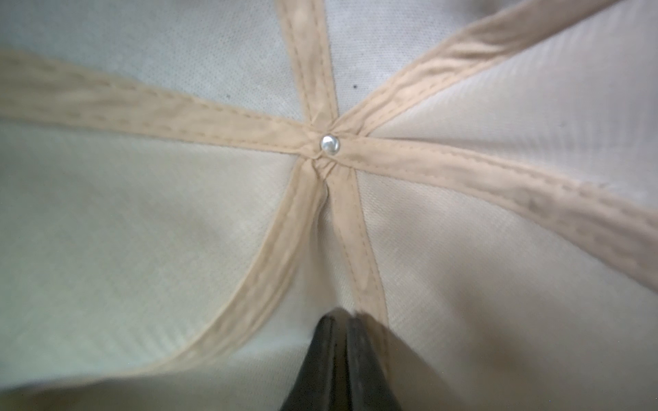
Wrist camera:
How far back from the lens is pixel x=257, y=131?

I'd estimate 8.6 cm.

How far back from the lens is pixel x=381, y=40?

I'd estimate 8.3 cm.

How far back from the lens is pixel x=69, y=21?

I'd estimate 6.0 cm.

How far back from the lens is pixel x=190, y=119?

I'd estimate 7.3 cm.

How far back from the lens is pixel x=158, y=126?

I'd estimate 6.9 cm.

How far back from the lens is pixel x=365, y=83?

I'd estimate 8.9 cm.

